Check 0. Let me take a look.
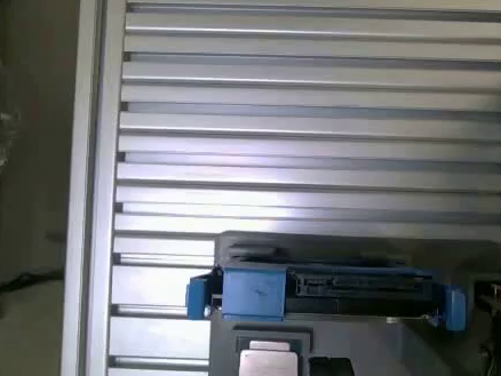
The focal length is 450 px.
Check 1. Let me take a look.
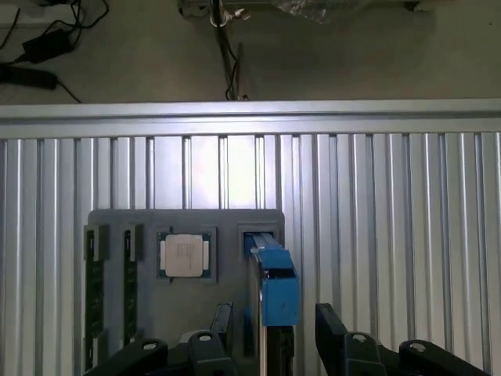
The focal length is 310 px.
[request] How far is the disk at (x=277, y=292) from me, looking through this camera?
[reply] 16.9 cm
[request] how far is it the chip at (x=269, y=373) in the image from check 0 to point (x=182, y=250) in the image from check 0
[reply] 11.4 cm
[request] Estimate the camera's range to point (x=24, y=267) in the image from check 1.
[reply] 33.0 cm
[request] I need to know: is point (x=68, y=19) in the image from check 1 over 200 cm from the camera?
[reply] No
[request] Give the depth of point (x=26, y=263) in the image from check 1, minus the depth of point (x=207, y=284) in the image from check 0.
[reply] 14.1 cm
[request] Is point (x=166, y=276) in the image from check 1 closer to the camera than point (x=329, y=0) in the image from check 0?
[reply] Yes
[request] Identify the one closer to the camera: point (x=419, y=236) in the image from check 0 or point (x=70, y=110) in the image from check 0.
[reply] Point (x=419, y=236) in the image from check 0
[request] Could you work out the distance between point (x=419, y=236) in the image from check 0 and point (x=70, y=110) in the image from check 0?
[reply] 115.9 cm
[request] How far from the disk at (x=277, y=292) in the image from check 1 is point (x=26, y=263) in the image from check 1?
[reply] 30.5 cm
